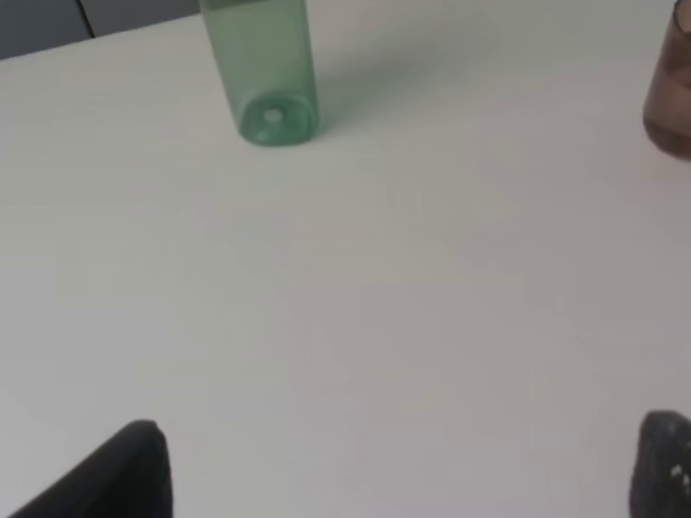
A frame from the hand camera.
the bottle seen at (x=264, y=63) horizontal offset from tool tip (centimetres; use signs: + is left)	7.0
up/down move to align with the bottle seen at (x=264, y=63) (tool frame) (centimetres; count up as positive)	1.2
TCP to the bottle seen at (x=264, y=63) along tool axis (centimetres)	38.3
